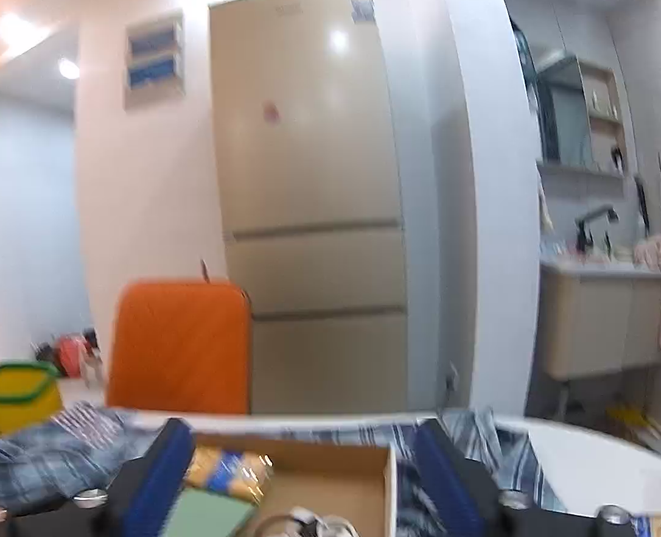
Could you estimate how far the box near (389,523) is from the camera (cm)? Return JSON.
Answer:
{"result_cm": 22.5}
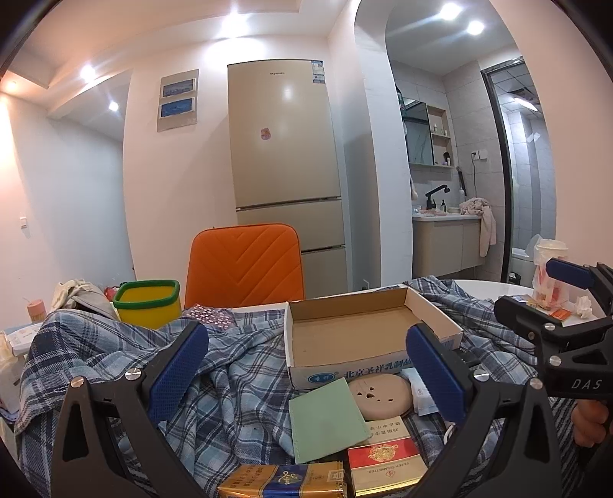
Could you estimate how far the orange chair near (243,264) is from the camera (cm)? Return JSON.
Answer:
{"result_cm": 60.9}
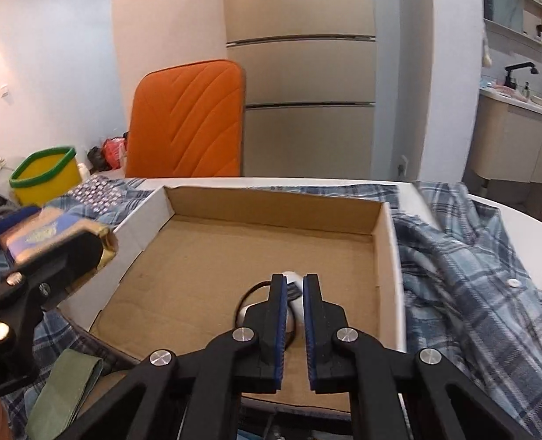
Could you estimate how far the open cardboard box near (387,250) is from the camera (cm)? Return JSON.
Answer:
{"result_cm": 19.5}
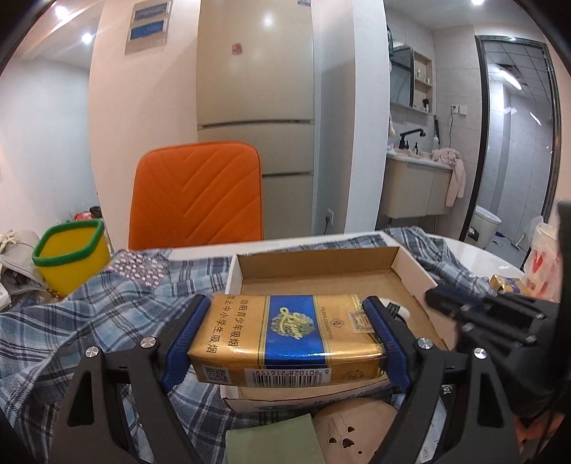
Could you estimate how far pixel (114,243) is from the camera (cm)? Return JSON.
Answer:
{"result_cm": 139.3}
